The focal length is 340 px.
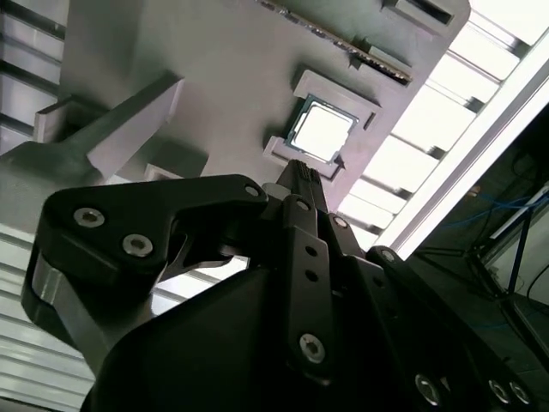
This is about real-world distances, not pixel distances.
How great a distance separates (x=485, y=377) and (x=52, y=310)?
0.339 feet

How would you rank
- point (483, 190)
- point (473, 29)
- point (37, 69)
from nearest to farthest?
point (473, 29)
point (37, 69)
point (483, 190)

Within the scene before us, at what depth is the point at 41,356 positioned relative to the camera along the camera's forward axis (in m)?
0.40

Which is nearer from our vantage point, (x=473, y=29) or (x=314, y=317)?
(x=314, y=317)

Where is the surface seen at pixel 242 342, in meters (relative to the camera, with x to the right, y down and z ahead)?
(-0.006, 0.027, 0.067)

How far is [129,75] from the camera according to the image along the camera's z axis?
0.22 m

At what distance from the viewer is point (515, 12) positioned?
0.663 ft

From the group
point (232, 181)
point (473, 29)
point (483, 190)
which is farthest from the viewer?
point (483, 190)

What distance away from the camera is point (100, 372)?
54 mm

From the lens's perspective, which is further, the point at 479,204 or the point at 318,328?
the point at 479,204

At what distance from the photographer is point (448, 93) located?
22.8cm

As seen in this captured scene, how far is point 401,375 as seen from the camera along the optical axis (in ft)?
0.21

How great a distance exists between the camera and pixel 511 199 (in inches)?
46.65

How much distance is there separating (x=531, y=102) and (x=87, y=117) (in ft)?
0.99

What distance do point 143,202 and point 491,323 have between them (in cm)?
188.0

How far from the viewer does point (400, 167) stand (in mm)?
257

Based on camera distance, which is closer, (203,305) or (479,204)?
(203,305)

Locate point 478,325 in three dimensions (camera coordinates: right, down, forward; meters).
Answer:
(0.949, 0.564, 1.560)

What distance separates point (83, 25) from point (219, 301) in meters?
0.22

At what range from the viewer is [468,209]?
1.23 m

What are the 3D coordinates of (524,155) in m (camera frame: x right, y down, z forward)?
(0.828, -0.160, 1.109)

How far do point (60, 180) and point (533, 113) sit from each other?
28.2 cm

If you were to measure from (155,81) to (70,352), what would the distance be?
0.36m
